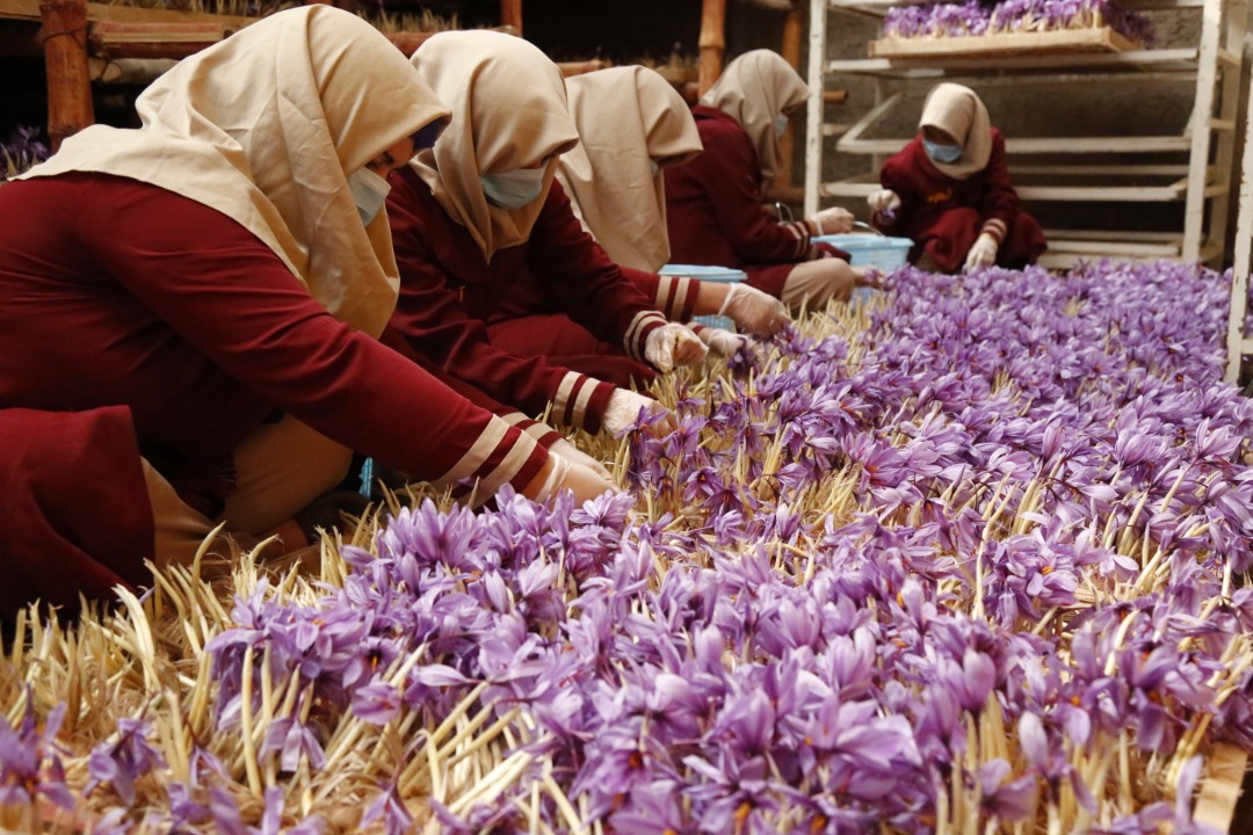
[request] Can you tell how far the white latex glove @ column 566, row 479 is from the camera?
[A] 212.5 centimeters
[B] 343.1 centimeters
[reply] A
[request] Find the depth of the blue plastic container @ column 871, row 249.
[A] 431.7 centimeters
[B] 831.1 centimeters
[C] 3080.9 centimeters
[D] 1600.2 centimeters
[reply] A
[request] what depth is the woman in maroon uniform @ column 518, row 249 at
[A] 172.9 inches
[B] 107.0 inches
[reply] B
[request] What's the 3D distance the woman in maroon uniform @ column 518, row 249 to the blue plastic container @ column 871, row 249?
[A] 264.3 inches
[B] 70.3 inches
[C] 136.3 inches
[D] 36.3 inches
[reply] B
